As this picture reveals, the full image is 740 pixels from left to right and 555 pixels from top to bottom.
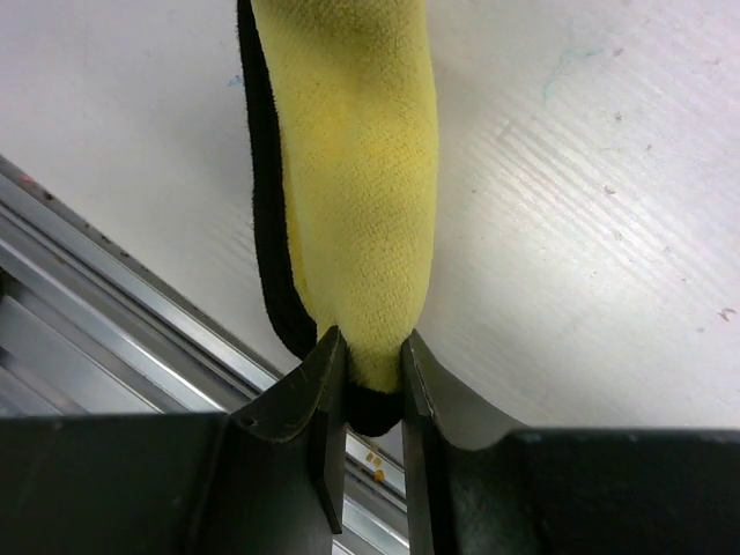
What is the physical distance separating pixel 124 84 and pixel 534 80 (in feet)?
0.493

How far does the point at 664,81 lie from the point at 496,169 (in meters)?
0.059

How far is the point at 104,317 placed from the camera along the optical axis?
0.601 feet

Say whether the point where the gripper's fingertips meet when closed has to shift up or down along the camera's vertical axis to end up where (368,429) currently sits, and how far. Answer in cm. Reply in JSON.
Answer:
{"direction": "down", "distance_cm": 2.5}

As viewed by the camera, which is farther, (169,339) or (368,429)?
(169,339)

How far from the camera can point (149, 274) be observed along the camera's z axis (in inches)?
7.17

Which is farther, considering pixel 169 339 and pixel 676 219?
pixel 169 339

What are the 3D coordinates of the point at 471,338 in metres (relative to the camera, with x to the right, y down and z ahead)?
(0.033, 0.019, 0.165)

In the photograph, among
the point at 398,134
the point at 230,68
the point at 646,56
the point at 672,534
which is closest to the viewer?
the point at 672,534

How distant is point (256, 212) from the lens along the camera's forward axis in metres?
0.151

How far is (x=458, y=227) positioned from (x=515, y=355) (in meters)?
0.050

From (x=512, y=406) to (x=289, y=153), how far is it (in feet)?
0.383

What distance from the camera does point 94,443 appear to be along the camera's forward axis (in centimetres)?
3.3

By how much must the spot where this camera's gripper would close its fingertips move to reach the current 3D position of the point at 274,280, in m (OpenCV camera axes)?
(-0.033, -0.019, 0.001)

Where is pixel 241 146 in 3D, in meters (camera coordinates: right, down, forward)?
(-0.051, -0.051, 0.168)

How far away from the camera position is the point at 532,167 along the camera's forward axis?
154mm

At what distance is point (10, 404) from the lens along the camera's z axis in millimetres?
194

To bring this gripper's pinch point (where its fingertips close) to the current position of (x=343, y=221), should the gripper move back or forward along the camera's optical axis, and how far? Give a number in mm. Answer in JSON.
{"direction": "back", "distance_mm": 25}

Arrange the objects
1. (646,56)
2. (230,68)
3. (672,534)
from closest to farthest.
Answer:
(672,534) → (646,56) → (230,68)

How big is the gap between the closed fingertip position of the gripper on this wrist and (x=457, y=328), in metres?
0.034

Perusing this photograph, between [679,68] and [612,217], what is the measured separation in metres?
0.050

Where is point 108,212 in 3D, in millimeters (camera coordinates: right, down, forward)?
(-108, -29, 179)

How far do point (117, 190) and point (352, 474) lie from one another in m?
0.155

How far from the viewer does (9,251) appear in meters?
0.183

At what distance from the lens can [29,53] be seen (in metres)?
0.175

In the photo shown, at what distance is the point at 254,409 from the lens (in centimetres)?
8.0

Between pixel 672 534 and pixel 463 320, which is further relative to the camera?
pixel 463 320
